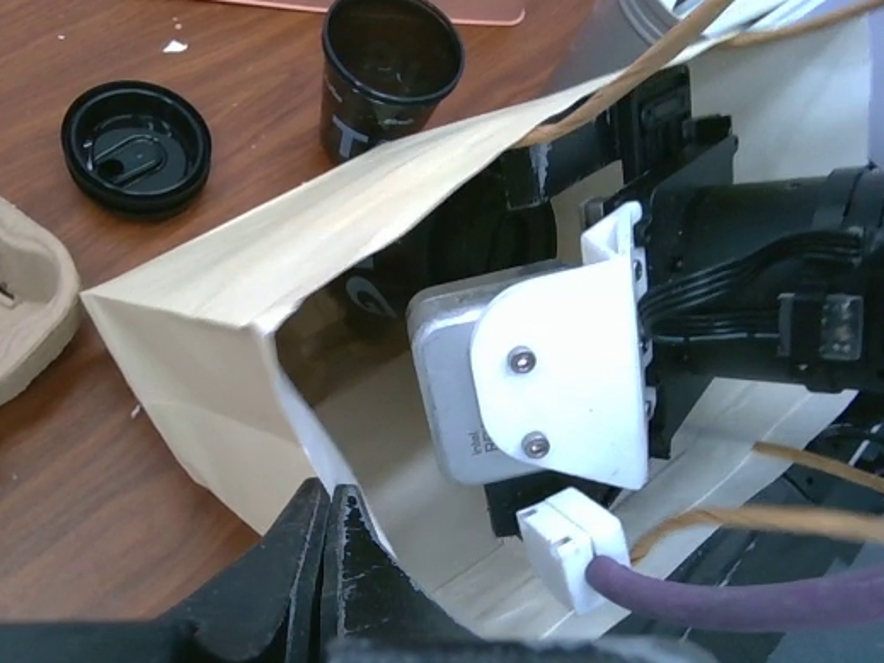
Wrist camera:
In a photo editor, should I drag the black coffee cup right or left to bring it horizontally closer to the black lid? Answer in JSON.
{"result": "left"}

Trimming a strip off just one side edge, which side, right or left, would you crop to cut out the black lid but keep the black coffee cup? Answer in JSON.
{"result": "left"}

